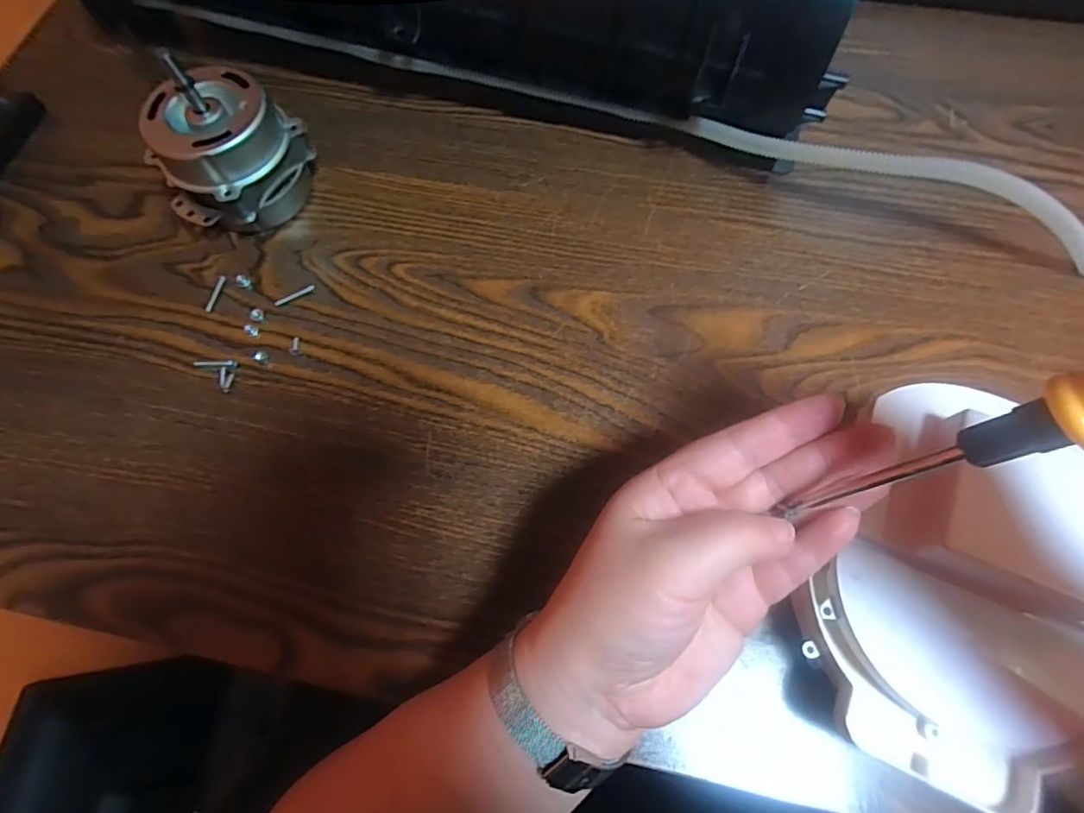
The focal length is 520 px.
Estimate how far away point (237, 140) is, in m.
0.302
